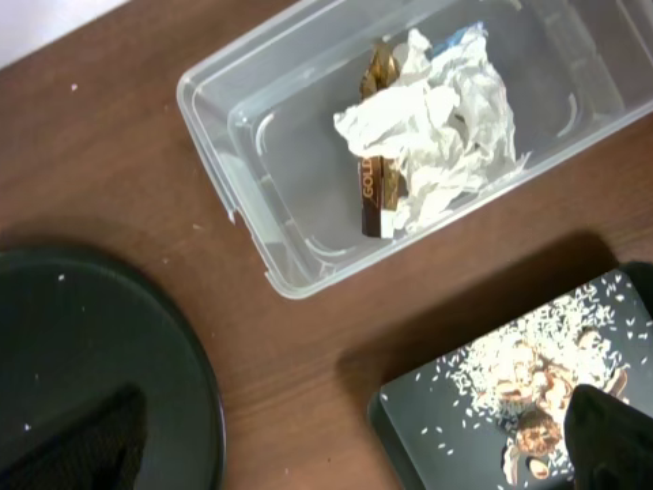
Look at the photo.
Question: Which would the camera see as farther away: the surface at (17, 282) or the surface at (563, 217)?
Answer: the surface at (17, 282)

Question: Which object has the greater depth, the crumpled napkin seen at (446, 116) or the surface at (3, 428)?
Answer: the surface at (3, 428)

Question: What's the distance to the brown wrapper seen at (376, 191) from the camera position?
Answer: 37.0cm

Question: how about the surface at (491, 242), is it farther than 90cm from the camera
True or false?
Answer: false

